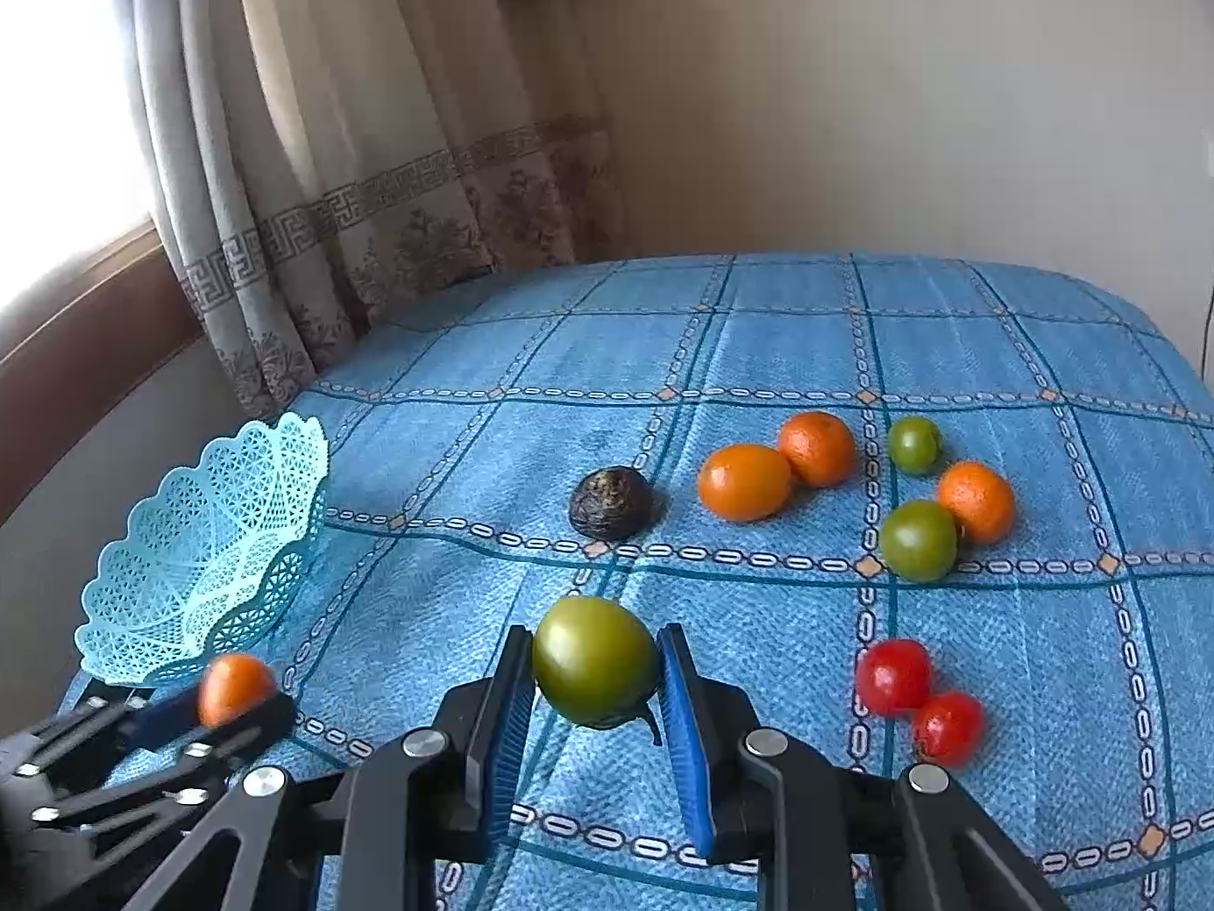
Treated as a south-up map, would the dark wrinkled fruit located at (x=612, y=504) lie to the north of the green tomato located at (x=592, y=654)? No
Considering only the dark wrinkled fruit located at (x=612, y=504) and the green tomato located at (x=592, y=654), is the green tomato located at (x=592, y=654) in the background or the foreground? The foreground
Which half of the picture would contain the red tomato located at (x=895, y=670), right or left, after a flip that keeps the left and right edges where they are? Right
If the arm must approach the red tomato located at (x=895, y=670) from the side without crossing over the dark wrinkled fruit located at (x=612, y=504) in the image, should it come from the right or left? Right
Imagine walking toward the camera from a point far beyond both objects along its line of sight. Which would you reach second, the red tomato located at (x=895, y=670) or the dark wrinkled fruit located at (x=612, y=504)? The red tomato
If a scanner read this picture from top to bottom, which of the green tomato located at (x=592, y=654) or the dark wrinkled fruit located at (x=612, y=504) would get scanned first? The dark wrinkled fruit
